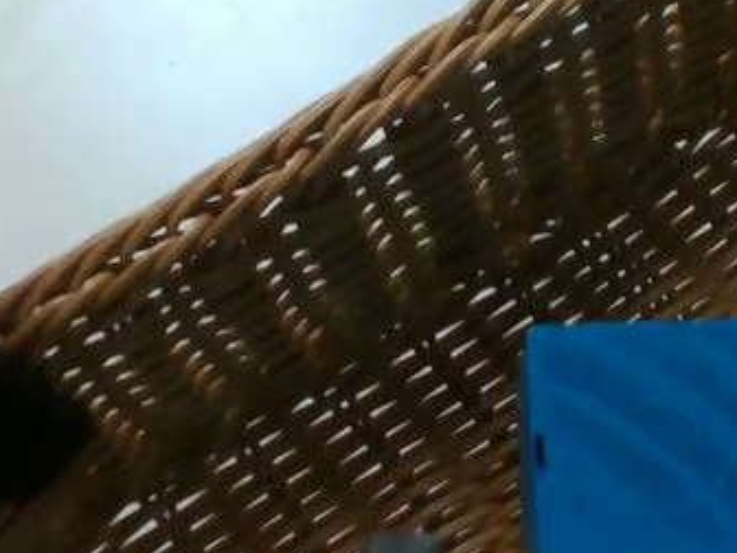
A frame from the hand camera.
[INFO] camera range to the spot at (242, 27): 48.7 centimetres
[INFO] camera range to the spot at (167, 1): 49.3 centimetres
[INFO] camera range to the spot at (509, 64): 28.8 centimetres
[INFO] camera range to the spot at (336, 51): 48.1 centimetres
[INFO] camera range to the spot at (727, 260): 36.0 centimetres
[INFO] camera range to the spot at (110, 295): 26.5 centimetres
